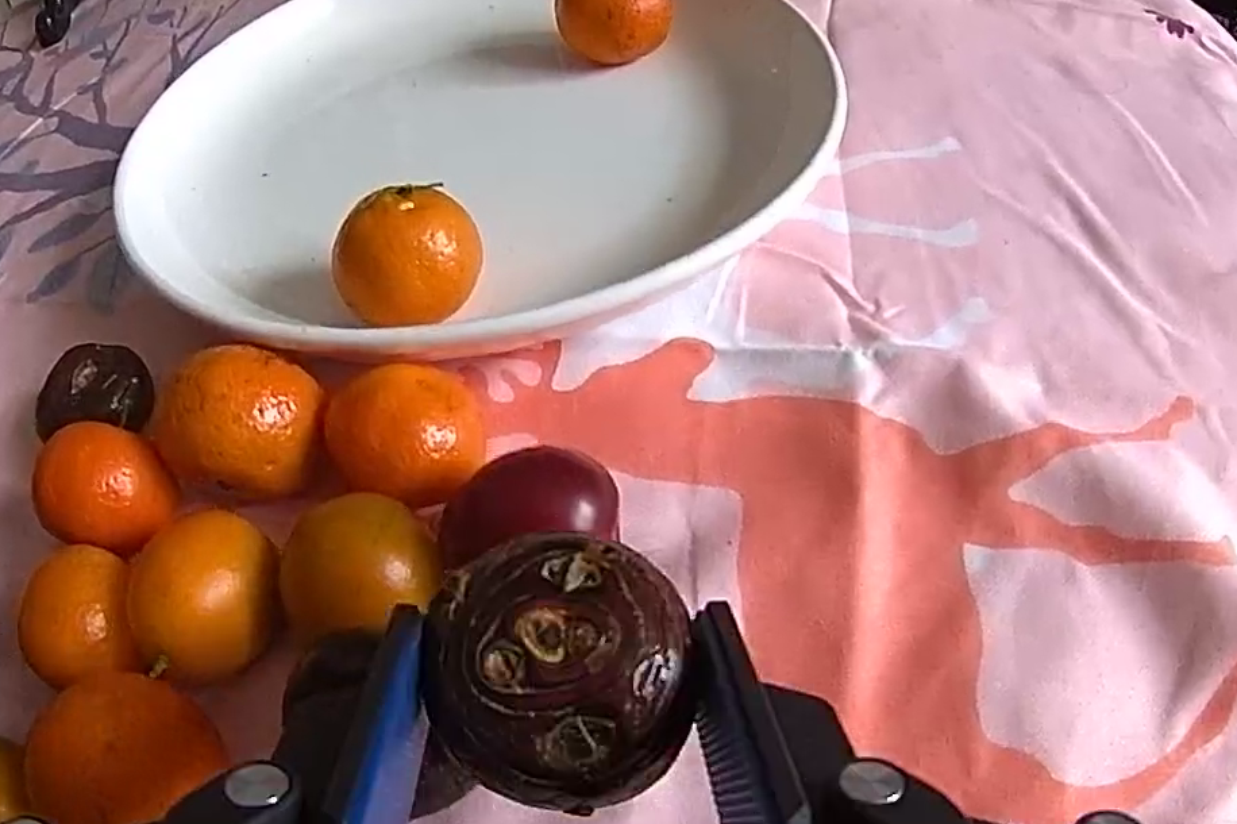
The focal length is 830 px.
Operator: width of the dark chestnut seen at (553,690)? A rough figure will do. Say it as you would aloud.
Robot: three centimetres
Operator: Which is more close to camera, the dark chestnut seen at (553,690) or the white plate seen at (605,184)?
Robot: the dark chestnut
